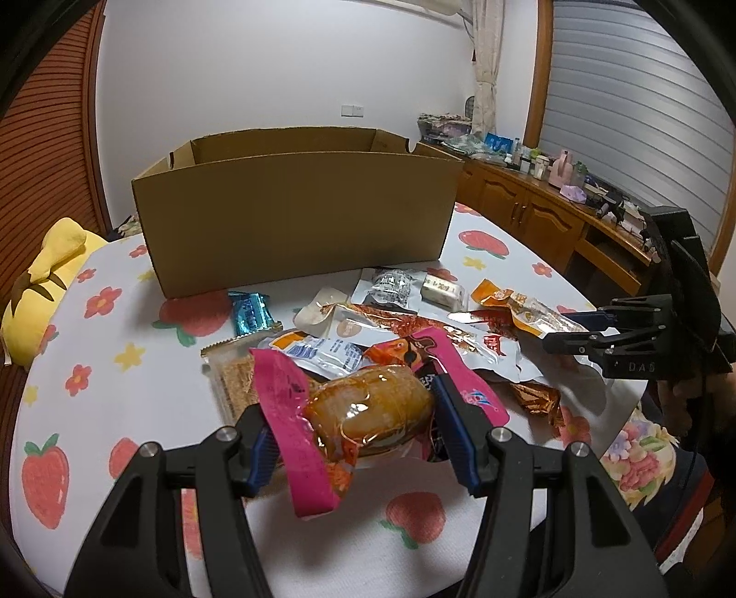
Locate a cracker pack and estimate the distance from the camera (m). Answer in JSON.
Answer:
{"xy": [232, 382], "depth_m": 0.155}

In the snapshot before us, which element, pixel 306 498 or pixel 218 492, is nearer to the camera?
pixel 218 492

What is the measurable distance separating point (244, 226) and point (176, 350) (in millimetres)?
117

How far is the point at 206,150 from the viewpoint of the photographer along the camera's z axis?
1.078ft

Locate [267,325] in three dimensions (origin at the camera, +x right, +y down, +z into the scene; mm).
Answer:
(-75, 15, 204)

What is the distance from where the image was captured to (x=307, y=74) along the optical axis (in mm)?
1436

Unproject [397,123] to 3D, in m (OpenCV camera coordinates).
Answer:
(0.249, -1.434, 1.897)

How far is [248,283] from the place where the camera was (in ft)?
0.84

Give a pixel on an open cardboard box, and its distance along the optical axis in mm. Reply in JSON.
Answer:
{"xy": [295, 216], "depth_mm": 228}

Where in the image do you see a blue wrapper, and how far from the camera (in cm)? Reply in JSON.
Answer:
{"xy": [251, 313], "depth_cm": 20.6}

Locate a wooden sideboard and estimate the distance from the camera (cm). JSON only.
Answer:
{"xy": [552, 216], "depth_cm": 110.8}

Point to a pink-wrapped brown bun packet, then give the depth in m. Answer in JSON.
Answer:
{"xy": [368, 407], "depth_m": 0.094}

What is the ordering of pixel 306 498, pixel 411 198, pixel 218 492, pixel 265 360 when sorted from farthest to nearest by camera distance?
1. pixel 411 198
2. pixel 265 360
3. pixel 306 498
4. pixel 218 492

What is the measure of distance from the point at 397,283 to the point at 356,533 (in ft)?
0.65

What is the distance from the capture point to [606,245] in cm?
94.0

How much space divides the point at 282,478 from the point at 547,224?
1.47 metres

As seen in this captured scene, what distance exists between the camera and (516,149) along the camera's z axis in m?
1.53

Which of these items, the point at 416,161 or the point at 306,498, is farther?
the point at 416,161

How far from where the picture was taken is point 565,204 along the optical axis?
3.337 feet

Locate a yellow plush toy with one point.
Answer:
(46,276)

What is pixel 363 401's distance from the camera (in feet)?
0.31

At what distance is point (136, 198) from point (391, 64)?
2240 millimetres

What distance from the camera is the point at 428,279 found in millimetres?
268
